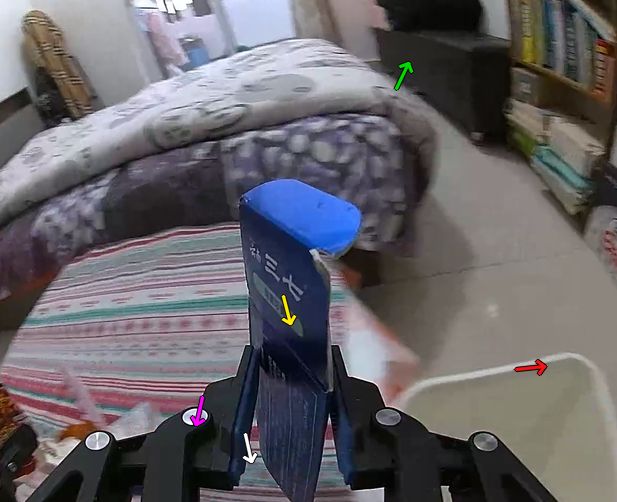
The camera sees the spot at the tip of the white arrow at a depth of 22.7 cm.
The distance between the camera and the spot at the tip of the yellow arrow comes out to 8.6 cm.
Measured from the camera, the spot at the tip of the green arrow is 147.5 cm away.
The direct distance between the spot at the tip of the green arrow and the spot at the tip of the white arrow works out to 182.0 cm.
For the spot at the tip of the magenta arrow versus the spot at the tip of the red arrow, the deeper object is the spot at the tip of the red arrow.
